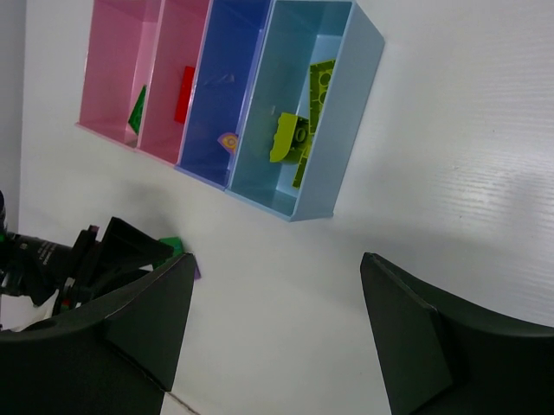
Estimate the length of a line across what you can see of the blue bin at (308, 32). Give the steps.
Real span ≈ 9.7 cm
Edges: (252, 94), (360, 121)
Span in the image = √((360 - 252)² + (121 - 94)²) = 111 px
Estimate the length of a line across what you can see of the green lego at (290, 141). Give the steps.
Real span ≈ 4.3 cm
Edges: (286, 161), (296, 115)
Span in the image = √((296 - 286)² + (161 - 115)²) = 47 px
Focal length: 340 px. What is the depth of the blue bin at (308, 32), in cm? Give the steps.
Depth = focal length · real span / span in the image = 340 · 9.7 / 111 = 29.7 cm
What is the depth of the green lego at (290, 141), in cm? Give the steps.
Depth = focal length · real span / span in the image = 340 · 4.3 / 47 = 31.1 cm
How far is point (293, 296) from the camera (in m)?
0.352
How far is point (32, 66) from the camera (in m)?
0.716
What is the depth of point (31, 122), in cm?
72.6
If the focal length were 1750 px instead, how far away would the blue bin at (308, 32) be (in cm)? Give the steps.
Depth = focal length · real span / span in the image = 1750 · 9.7 / 111 = 152.9 cm
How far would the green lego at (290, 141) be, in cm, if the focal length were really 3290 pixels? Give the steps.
Depth = focal length · real span / span in the image = 3290 · 4.3 / 47 = 301.0 cm
